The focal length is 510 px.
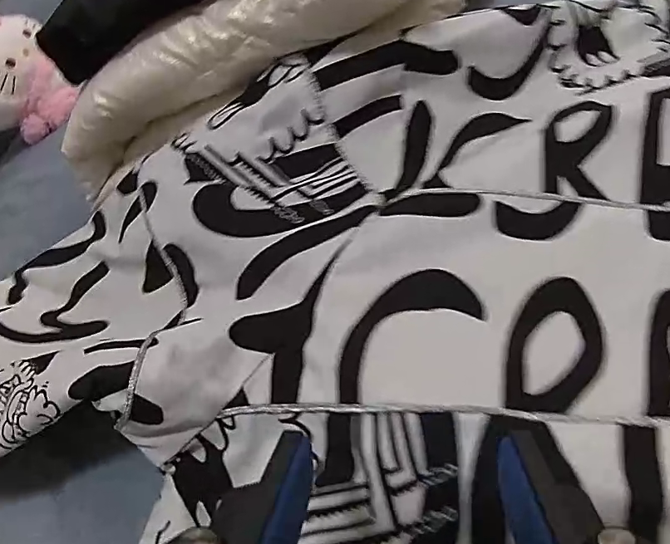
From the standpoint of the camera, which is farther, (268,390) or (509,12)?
(509,12)

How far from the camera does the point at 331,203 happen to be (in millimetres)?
240

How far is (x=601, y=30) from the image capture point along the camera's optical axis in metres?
0.27

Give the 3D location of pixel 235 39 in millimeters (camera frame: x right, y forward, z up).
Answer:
(-57, 256, 127)

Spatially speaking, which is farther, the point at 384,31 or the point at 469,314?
the point at 384,31

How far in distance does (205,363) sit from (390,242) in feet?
0.29

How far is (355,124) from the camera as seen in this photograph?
0.27 m

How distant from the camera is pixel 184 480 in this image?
18.4cm

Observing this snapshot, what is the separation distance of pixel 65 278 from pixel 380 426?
0.25 meters

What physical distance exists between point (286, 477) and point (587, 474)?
0.308 feet

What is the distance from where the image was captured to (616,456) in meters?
0.13

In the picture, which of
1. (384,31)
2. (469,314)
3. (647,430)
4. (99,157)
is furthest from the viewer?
(99,157)

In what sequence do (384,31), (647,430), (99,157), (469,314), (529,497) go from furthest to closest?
1. (99,157)
2. (384,31)
3. (469,314)
4. (647,430)
5. (529,497)

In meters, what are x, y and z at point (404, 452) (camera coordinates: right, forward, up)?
(0.021, 0.156, -0.058)

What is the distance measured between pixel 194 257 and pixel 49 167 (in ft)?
1.15

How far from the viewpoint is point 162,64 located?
0.899 feet

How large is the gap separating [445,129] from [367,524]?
0.660 feet

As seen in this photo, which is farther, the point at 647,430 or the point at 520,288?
the point at 520,288

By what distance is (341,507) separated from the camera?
6.16 inches

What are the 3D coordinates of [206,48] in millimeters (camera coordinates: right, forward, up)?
(-75, 263, 126)

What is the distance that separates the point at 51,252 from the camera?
329 mm

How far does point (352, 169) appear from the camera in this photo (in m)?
0.26

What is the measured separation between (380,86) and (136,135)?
0.560 feet
